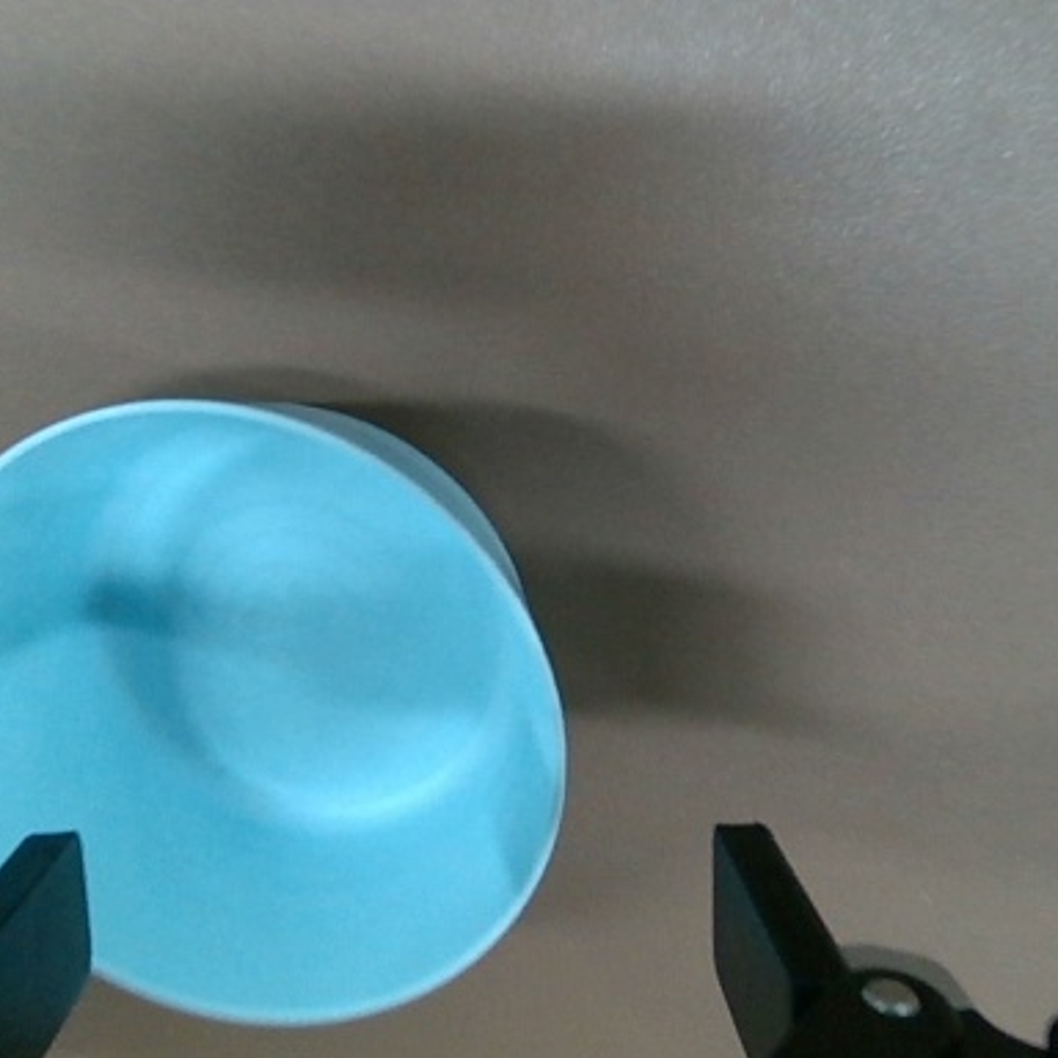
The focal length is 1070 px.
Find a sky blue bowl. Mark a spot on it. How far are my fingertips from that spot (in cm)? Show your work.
Where the fingertips would meet: pixel (402, 858), depth: about 16.4 cm
Sky blue bowl: pixel (219, 637), depth: about 23.3 cm
Ahead = object depth - fingertip depth = 23.3 - 16.4 = 6.9 cm
Right of the fingertips: about -4.5 cm
Down from the fingertips: about -2.3 cm
Distance = sqrt(ahead^2 + right^2 + down^2) = sqrt(6.9^2 + (-4.5)^2 + (-2.3)^2) = 8.6 cm
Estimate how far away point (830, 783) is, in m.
0.22
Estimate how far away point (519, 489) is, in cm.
21.6
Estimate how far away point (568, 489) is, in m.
0.21
